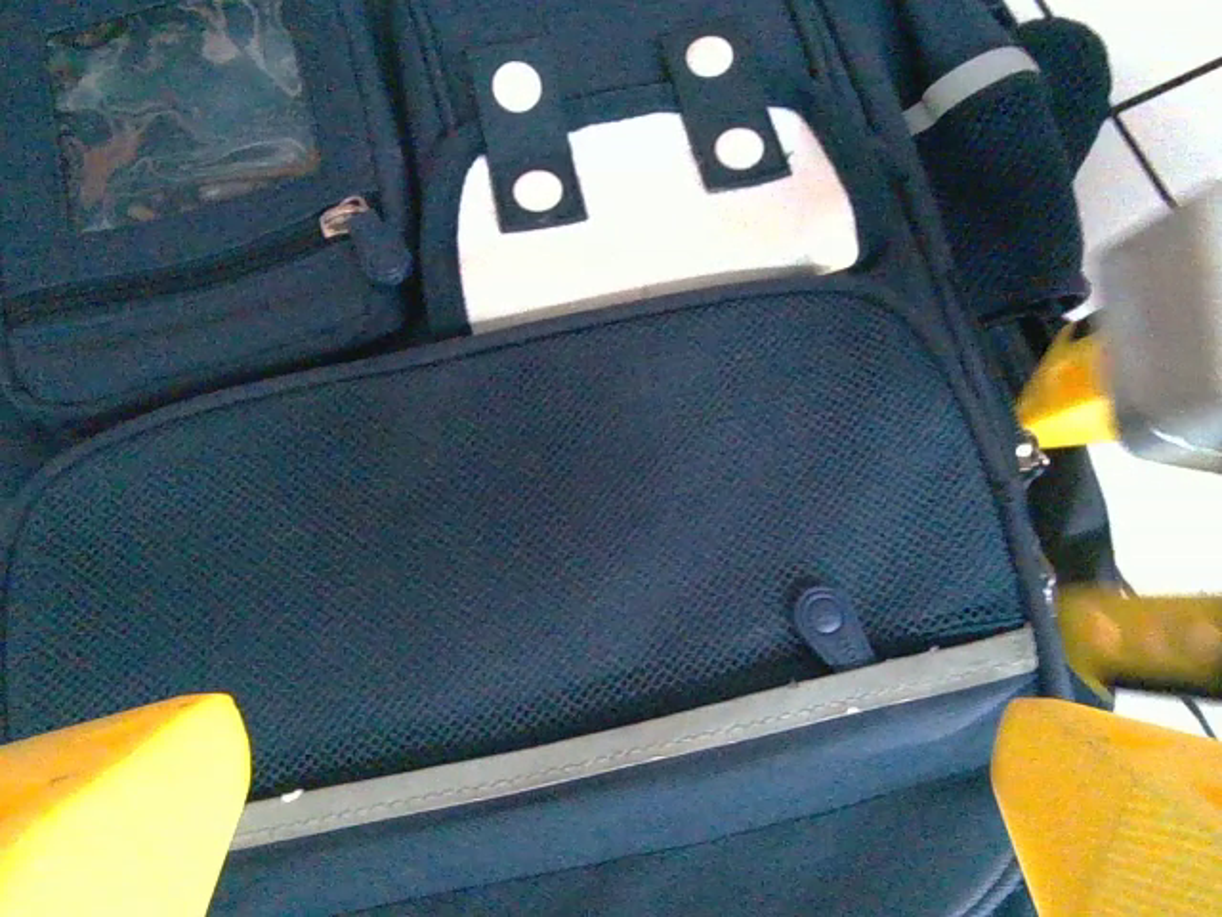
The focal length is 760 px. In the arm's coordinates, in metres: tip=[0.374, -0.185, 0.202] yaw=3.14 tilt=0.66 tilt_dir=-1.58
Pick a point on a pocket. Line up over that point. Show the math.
Pocket: pixel (554, 530)
Going straight down, the gripper lands at: (613, 681)
Gap right in the picture ≈ -0.014 m
Gap up in the picture ≈ 0.036 m
Picture right, in the arm's axes = (cos(yaw), sin(yaw)) = (cos(3.14), sin(3.14)) = (-1.000, 0.002)
Picture up, in the arm's axes = (-sin(yaw), cos(yaw)) = (-0.002, -1.000)
Move = gap right × picture right + gap up × picture up = -0.014 × (-1.000, 0.002) + 0.036 × (-0.002, -1.000) = (0.014, -0.036) m
Target = tip + move = (0.374, -0.185) + (0.014, -0.036) = (0.388, -0.221) m
Length of the move = √(0.014² + (-0.036)²) = 0.039 m
Lined up before moving (within 0.02 m)? 0.039 ≥ 0.02, so no
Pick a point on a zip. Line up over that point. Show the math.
Zip: pixel (384, 256)
Going straight down, the gripper lands at: (613, 681)
Gap right in the picture ≈ -0.061 m
Gap up in the picture ≈ 0.109 m
Picture right, in the arm's axes = (cos(yaw), sin(yaw)) = (cos(3.14), sin(3.14)) = (-1.000, 0.002)
Picture up, in the arm's axes = (-sin(yaw), cos(yaw)) = (-0.002, -1.000)
Move = gap right × picture right + gap up × picture up = -0.061 × (-1.000, 0.002) + 0.109 × (-0.002, -1.000) = (0.061, -0.109) m
Target = tip + move = (0.374, -0.185) + (0.061, -0.109) = (0.435, -0.294) m
Length of the move = √(0.061² + (-0.109)²) = 0.125 m
Lined up before moving (within 0.02 m)? 0.125 ≥ 0.02, so no
